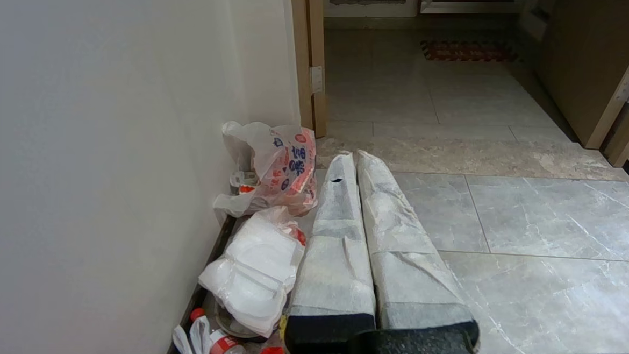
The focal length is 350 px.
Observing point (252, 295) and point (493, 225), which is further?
point (493, 225)

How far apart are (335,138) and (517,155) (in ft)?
2.34

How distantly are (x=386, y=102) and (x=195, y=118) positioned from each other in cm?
112.8

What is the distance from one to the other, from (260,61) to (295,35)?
0.13m

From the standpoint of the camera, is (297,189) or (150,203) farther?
(297,189)

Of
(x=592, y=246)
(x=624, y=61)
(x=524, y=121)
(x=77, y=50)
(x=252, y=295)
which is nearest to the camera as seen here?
(x=77, y=50)

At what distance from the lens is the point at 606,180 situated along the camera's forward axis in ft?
3.88

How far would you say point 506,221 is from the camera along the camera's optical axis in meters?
1.06

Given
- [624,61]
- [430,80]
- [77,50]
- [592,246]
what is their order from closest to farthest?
[77,50], [592,246], [624,61], [430,80]

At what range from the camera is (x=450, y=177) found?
123.4 cm

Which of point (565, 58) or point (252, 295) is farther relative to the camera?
point (565, 58)

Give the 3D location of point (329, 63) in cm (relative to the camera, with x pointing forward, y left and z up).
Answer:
(217.3, -9.4, 70.2)

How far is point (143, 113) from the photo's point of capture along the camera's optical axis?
631mm

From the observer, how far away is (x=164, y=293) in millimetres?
725

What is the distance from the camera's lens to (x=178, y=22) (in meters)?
0.73

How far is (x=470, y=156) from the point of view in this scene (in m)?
1.33

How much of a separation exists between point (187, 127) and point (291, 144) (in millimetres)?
351

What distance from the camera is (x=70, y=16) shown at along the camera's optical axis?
0.47 metres

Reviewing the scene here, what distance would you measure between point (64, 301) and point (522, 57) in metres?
2.54

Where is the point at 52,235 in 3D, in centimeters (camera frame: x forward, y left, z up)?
(45.4, 33.6, -7.5)

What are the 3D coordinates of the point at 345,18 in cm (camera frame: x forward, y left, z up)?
(271.8, -24.2, 123.1)

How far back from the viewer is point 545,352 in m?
0.75

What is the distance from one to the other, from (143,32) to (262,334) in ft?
1.98
